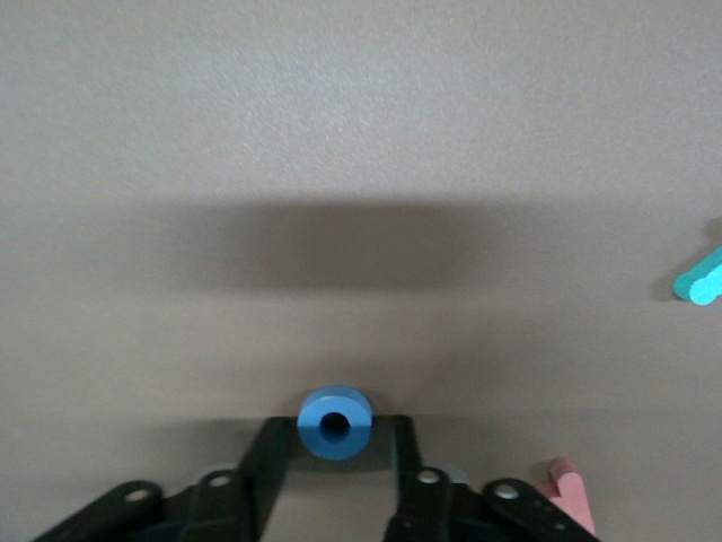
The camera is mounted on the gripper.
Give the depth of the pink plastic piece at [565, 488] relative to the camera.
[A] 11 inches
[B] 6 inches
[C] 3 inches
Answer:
B
